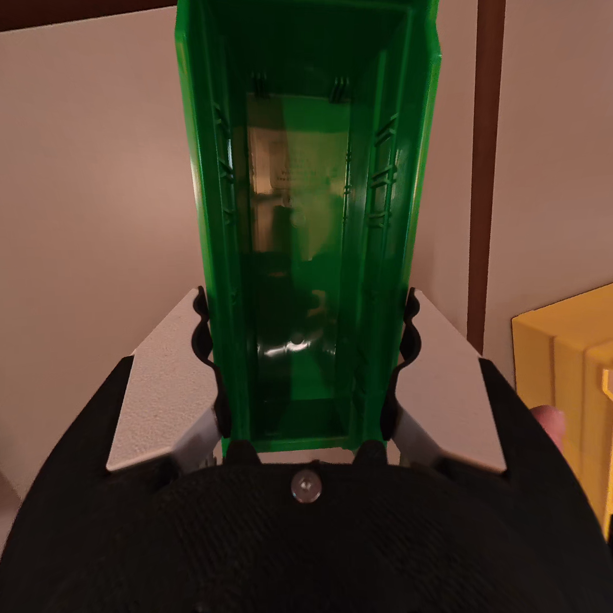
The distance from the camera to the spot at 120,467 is 6 cm.
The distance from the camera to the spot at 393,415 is 7 cm.
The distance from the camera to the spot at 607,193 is 24 cm.
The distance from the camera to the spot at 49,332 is 22 cm.
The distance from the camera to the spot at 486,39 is 19 cm.
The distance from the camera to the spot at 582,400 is 21 cm.
